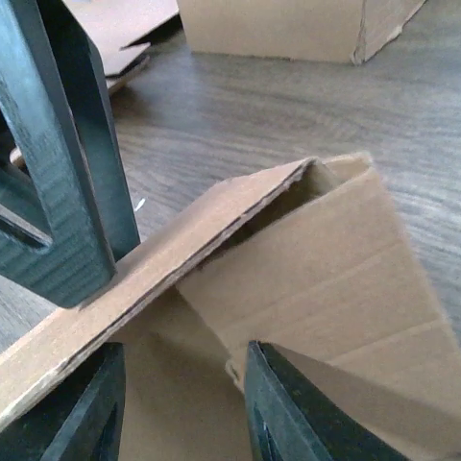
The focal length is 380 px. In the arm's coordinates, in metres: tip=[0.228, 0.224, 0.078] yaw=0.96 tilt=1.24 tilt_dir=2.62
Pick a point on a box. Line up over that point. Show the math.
Box: pixel (347, 31)
Going straight down, the gripper lands at: (184, 365)
Offset right in the image ~ 0.120 m
Offset up in the image ~ 0.263 m
Image right, in the arm's axes = (cos(yaw), sin(yaw)) = (cos(0.96), sin(0.96)) = (0.574, 0.819)
Image up, in the arm's axes = (-sin(yaw), cos(yaw)) = (-0.819, 0.574)
Move = offset right * image right + offset up * image up = 0.120 * (0.574, 0.819) + 0.263 * (-0.819, 0.574) = (-0.147, 0.249) m
New position = tip + move = (0.228, 0.224) + (-0.147, 0.249) = (0.081, 0.473) m
Distance to move = sqrt((-0.147)**2 + 0.249**2) = 0.289 m
Lined up already (within 0.02 m)? 0.289 >= 0.02, so no
